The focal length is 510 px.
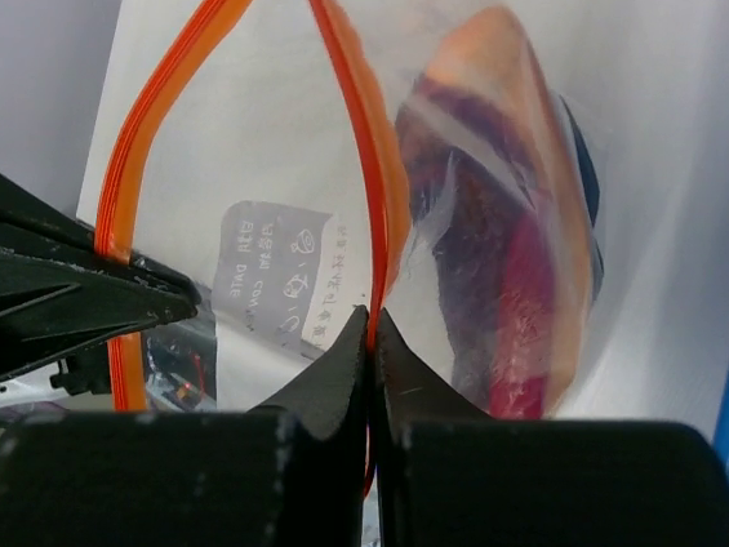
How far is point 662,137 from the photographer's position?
13.99 inches

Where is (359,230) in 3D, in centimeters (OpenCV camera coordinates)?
(-0.5, -4.0, 47.1)

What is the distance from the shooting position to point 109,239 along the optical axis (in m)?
0.168

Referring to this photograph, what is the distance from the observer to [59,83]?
661 mm

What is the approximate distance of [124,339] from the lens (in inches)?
7.30

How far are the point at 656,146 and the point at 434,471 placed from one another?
1.299ft

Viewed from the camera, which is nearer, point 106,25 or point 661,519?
point 661,519

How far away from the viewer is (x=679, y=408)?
0.346 m

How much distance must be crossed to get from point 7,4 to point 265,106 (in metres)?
0.342

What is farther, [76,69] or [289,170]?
[76,69]

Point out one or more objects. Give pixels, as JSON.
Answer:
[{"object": "yellow bun", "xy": [485, 50]}, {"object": "zipper", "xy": [363, 143]}]

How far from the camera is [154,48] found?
0.612 metres

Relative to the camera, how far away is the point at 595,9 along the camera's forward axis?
1.241ft

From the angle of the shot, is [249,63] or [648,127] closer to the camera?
[648,127]

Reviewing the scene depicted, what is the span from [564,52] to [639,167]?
0.350ft

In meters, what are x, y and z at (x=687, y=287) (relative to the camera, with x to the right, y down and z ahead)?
(0.225, 0.009, 0.345)

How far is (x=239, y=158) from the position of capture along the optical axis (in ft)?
1.791

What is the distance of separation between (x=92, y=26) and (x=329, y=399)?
0.757m
